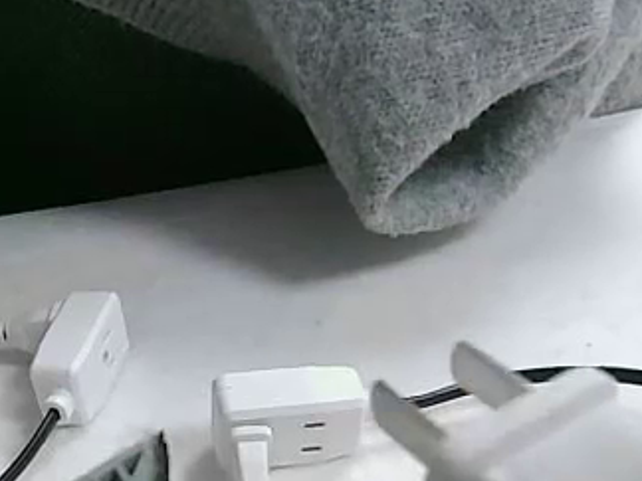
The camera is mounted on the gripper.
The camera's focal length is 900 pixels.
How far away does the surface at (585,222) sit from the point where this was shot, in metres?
0.369m.

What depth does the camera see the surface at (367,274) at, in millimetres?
334mm.

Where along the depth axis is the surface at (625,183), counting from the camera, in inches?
15.5in.

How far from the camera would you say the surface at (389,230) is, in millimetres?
342mm.

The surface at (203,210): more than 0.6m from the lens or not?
No.

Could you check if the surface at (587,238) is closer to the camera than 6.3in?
No.

